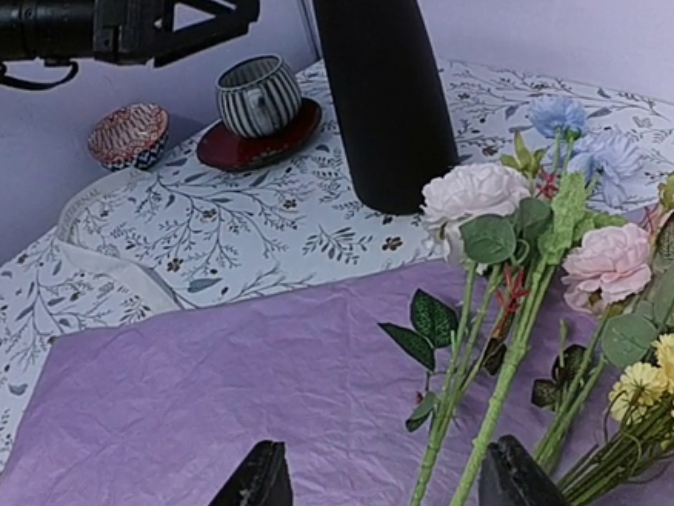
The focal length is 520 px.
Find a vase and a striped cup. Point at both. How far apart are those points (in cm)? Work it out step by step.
Vase: at (383, 77), depth: about 37.9 cm
Striped cup: at (260, 97), depth: about 54.9 cm
Gap across the image: about 13.2 cm
Depth gap = 54.9 - 37.9 = 17.0 cm
Straight-line distance = sqrt(gap across the image^2 + depth gap^2) = sqrt(13.2^2 + 17.0^2) = 21.5 cm
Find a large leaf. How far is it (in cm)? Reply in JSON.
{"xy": [431, 319], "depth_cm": 31.0}
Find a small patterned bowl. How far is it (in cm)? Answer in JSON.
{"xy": [126, 139], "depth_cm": 63.2}
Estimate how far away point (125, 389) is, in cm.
34.8
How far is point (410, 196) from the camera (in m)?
0.44
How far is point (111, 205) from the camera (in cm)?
58.5
